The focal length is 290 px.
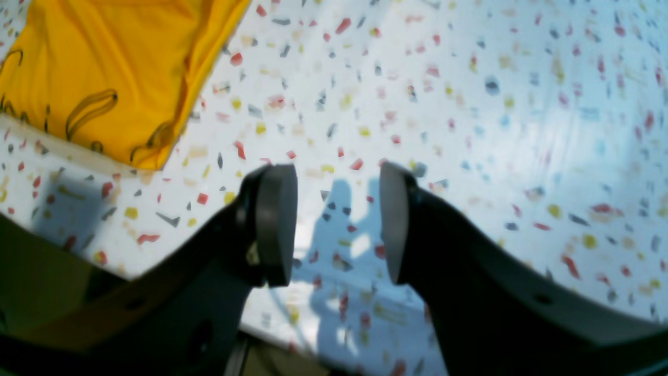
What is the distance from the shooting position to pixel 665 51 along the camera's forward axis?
0.30m

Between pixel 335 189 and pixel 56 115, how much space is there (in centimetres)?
28.0

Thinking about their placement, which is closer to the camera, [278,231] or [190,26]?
[278,231]

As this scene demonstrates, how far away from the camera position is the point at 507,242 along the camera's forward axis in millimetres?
265

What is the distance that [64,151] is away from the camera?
276mm

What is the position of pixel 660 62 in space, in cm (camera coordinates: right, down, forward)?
(34.9, -13.5, 29.8)

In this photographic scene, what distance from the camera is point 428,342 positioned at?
253 mm

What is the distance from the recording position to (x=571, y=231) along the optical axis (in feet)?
0.88

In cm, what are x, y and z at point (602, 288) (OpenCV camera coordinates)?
(24.5, 9.1, 25.9)

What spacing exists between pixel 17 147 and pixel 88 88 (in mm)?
93

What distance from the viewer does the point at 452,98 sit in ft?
0.94

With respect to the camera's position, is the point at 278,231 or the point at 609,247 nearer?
the point at 278,231

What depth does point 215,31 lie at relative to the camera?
0.950 ft

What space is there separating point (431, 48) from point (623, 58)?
20.6 cm

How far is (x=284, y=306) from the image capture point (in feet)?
0.83

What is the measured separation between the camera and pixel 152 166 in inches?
10.68

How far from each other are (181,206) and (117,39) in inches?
6.97

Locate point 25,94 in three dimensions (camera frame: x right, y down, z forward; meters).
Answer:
(-0.307, -0.093, 0.277)

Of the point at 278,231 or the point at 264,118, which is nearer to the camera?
the point at 278,231

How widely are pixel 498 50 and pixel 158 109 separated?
0.34 m

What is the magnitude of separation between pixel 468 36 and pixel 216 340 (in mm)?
344
